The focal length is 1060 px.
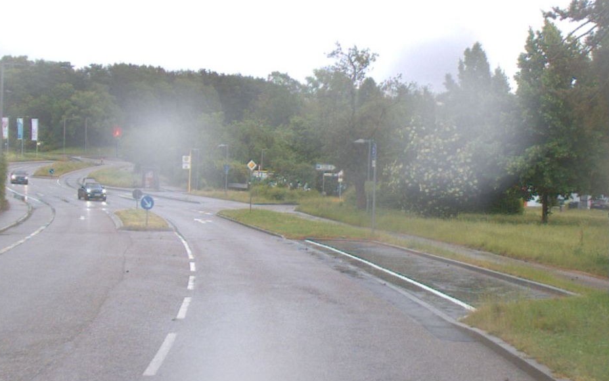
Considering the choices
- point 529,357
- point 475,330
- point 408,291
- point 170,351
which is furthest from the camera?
point 408,291

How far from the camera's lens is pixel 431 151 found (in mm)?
49026

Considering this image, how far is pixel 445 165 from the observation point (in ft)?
163

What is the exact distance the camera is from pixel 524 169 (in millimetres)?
47975

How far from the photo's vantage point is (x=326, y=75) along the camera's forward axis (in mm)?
60076

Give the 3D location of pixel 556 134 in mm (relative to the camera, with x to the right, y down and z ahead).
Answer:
(11725, -2491, 48848)

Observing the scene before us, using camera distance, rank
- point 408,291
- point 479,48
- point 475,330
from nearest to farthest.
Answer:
point 475,330 → point 408,291 → point 479,48

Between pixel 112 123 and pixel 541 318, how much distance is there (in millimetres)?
35813

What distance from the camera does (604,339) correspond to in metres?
11.0

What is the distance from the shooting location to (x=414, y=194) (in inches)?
2002

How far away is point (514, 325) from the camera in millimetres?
11909

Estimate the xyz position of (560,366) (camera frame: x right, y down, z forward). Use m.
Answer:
(2.21, 1.44, 9.04)

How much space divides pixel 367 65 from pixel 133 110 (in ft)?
58.8

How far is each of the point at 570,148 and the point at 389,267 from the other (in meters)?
26.8

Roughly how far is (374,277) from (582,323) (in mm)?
9125

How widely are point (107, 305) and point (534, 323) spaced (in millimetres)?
6610

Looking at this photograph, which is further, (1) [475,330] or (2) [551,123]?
(2) [551,123]

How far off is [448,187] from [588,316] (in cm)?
3680

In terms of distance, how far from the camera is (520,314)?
40.3 feet

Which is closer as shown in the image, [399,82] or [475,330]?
[475,330]

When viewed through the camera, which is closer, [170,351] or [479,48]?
[170,351]

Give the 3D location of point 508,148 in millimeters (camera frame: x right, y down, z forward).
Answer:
(9890, -1935, 51102)

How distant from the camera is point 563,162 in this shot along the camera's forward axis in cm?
4923
